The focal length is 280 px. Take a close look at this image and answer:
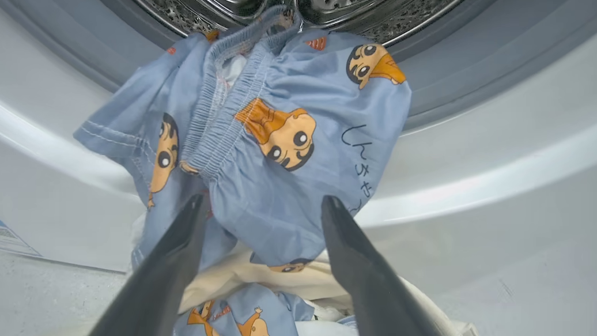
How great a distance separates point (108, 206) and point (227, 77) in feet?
0.531

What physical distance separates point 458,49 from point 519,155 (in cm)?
8.7

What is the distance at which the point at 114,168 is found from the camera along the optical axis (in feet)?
0.693

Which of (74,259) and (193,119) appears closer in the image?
(193,119)

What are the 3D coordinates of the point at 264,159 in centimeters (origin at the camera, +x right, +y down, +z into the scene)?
(-1.9, -0.4, 15.1)

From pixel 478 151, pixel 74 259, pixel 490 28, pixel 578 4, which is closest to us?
pixel 578 4

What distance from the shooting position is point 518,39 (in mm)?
141

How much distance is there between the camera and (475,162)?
204mm

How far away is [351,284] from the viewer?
8.2 cm

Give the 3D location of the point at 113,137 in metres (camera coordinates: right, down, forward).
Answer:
(-0.105, -0.017, 0.151)

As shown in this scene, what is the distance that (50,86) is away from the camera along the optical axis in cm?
16.0

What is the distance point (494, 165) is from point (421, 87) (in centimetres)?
8.6

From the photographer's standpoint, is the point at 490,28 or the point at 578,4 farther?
the point at 490,28

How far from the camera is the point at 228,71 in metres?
0.172

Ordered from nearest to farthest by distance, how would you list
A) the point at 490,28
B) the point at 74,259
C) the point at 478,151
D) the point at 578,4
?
the point at 578,4 < the point at 490,28 < the point at 478,151 < the point at 74,259

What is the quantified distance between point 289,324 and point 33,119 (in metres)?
0.264

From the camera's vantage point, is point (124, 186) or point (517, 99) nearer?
point (517, 99)

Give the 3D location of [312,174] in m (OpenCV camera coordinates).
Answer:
(0.007, 0.004, 0.155)

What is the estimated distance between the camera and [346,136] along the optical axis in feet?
0.540

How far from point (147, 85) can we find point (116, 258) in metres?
0.270

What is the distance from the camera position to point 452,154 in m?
0.201

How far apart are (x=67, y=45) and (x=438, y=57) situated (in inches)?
8.29

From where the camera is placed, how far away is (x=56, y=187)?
20.9 centimetres
